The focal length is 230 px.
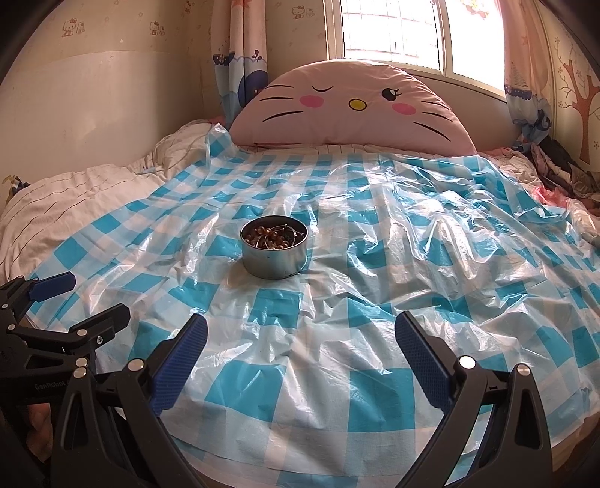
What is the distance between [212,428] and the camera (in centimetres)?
12.3

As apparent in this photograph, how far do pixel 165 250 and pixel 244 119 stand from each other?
792mm

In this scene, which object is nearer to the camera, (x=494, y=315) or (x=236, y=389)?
(x=236, y=389)

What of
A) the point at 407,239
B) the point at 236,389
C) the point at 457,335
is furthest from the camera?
the point at 407,239

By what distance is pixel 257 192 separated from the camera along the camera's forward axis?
57.5 centimetres

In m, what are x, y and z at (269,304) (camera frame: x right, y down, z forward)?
(-0.037, 0.061, 0.266)

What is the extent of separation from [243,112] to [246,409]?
1091 millimetres

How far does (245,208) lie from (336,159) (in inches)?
19.05

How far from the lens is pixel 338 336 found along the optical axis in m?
0.210

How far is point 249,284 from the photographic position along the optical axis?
0.978ft

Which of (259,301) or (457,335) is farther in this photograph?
(259,301)

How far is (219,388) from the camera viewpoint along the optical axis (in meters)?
0.153

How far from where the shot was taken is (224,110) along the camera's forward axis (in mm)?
928

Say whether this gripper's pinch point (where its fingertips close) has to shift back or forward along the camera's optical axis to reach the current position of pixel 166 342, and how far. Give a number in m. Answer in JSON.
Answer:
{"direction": "back", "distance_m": 0.048}

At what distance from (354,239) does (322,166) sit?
487 mm

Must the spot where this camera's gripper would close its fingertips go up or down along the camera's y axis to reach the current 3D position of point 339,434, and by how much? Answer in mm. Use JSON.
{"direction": "down", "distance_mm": 97}

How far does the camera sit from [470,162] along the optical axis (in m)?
0.597

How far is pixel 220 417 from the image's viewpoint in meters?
0.131

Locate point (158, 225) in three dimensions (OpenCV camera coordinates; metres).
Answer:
(-0.302, -0.055, 0.418)

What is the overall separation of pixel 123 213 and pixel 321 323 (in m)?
0.483

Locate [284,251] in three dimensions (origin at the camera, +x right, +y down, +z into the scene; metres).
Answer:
(-0.021, -0.001, 0.297)

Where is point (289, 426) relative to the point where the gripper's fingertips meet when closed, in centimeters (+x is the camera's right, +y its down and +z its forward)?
(-1.0, 9.2, 0.6)

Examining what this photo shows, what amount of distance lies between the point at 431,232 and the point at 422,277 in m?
0.110

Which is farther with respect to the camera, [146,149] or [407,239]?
[146,149]

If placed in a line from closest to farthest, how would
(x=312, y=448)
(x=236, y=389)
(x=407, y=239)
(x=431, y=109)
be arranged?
(x=312, y=448) < (x=236, y=389) < (x=407, y=239) < (x=431, y=109)

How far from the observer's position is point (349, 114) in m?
0.823

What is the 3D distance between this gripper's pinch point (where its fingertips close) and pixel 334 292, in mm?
156
